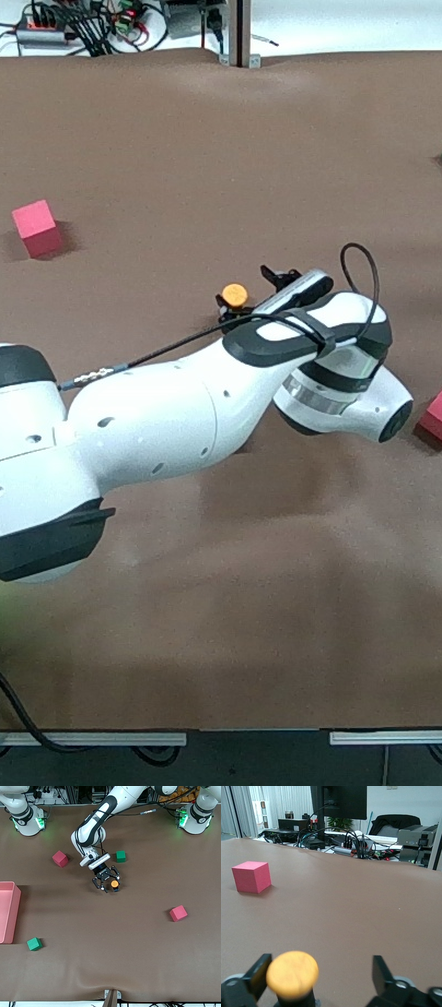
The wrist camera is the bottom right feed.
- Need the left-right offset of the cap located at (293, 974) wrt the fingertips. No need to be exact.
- left: 17mm
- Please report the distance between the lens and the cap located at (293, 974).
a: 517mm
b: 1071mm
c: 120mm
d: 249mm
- c
